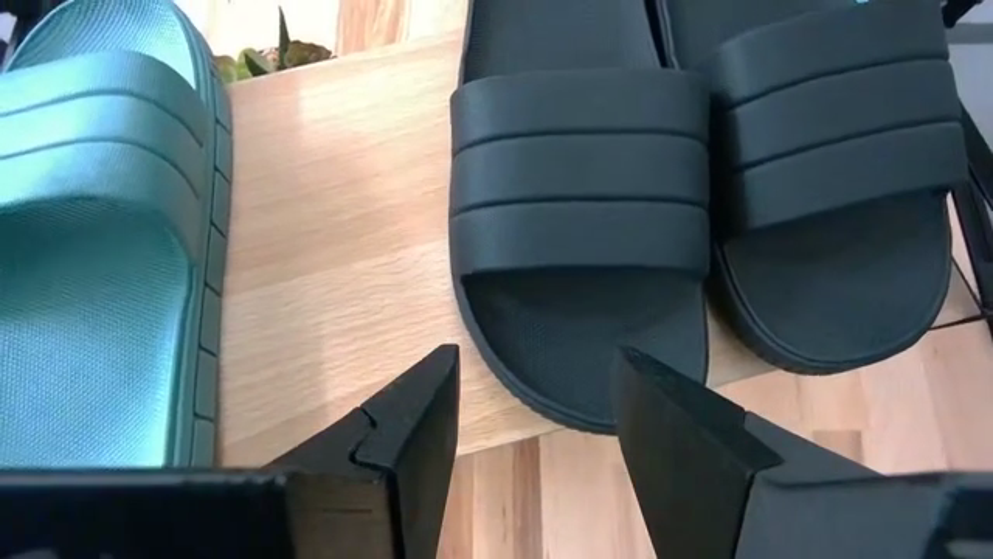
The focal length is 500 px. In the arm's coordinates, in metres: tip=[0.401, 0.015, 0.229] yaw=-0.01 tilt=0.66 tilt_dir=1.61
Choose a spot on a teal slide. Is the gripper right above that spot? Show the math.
Teal slide: pixel (115, 107)
Spot straight below the gripper: (537, 401)
Offset right in the picture ≈ -0.148 m
Offset up in the picture ≈ 0.099 m
Picture right, in the arm's axes = (cos(yaw), sin(yaw)) = (cos(-0.01), sin(-0.01)) = (1.000, -0.010)
Picture up, in the arm's axes = (-sin(yaw), cos(yaw)) = (0.010, 1.000)
Move = offset right · picture right + offset up · picture up = -0.148 · (1.000, -0.010) + 0.099 · (0.010, 1.000) = (-0.147, 0.100) m
New position = tip + move = (0.401, 0.015) + (-0.147, 0.100) = (0.254, 0.115) m
Distance to move = √((-0.147)² + 0.100²) = 0.178 m
Lined up (within 0.02 m)? 0.178 ≥ 0.02, so no
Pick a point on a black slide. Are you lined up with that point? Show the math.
Black slide: pixel (581, 224)
Spot straight below the gripper: (537, 401)
Offset right in the picture ≈ 0.015 m
Offset up in the picture ≈ 0.054 m
Picture right, in the arm's axes = (cos(yaw), sin(yaw)) = (cos(-0.01), sin(-0.01)) = (1.000, -0.010)
Picture up, in the arm's axes = (-sin(yaw), cos(yaw)) = (0.010, 1.000)
Move = offset right · picture right + offset up · picture up = 0.015 · (1.000, -0.010) + 0.054 · (0.010, 1.000) = (0.016, 0.054) m
New position = tip + move = (0.401, 0.015) + (0.016, 0.054) = (0.417, 0.069) m
Distance to move = √(0.016² + 0.054²) = 0.056 m
Lined up (within 0.02 m)? 0.056 ≥ 0.02, so no
